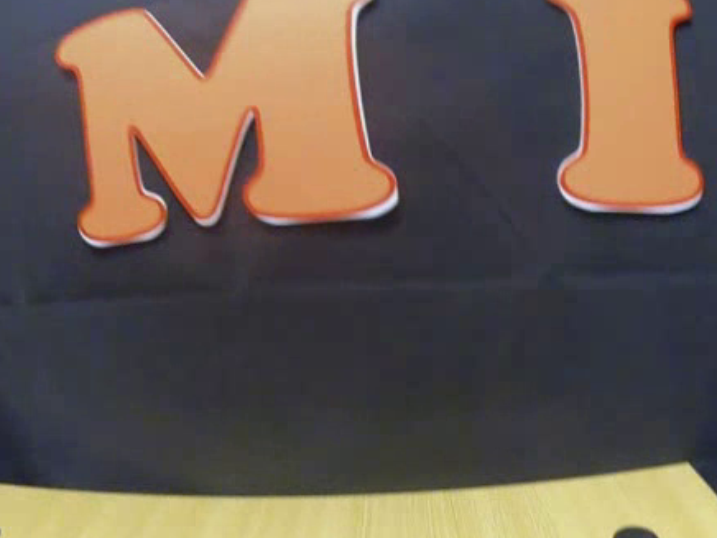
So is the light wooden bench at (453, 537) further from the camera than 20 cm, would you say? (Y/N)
Y
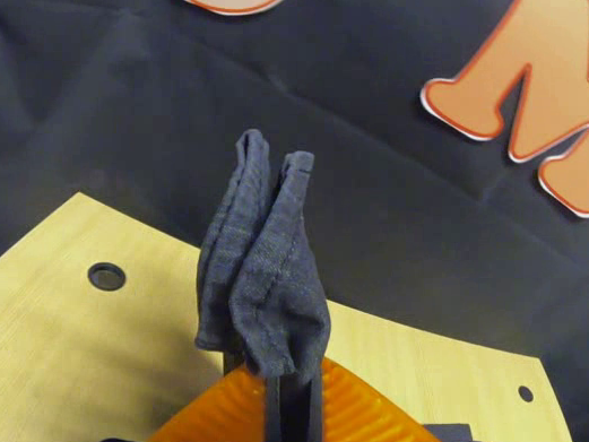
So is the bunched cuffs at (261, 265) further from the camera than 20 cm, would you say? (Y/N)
N
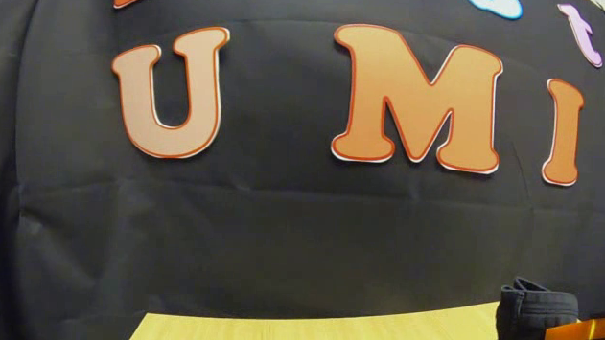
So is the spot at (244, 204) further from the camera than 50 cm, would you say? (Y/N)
Y
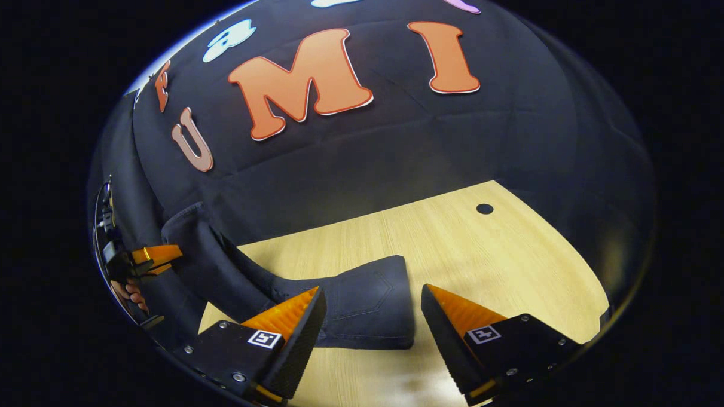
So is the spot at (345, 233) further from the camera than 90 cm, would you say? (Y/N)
N
